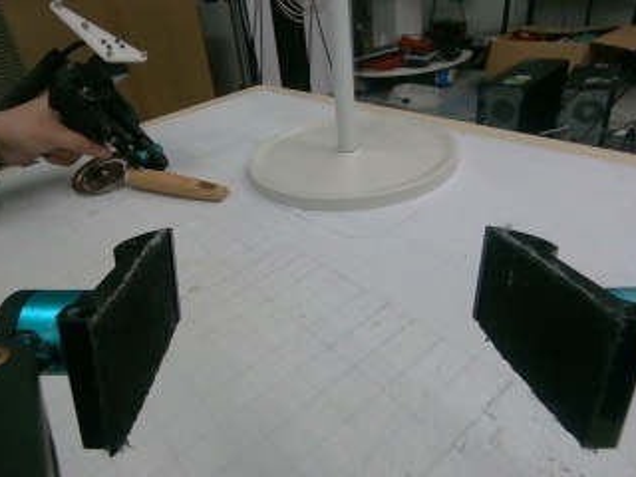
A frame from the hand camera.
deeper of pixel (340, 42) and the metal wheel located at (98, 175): the metal wheel located at (98, 175)
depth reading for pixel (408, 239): 12.5 inches
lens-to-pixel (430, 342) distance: 9.3 inches
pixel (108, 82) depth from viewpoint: 16.5 inches
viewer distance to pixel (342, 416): 8.0 inches
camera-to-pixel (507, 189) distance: 14.3 inches
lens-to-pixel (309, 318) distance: 10.2 inches
